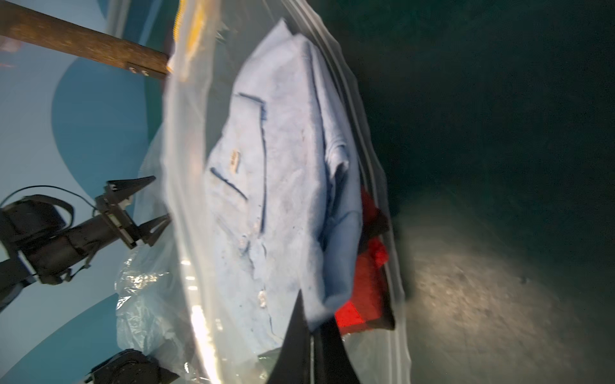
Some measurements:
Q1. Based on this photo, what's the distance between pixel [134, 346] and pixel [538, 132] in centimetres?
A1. 69.3cm

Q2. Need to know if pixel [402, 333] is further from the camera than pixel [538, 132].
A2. yes

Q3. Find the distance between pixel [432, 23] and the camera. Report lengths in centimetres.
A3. 14.3cm

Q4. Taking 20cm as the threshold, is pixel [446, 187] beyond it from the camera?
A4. no

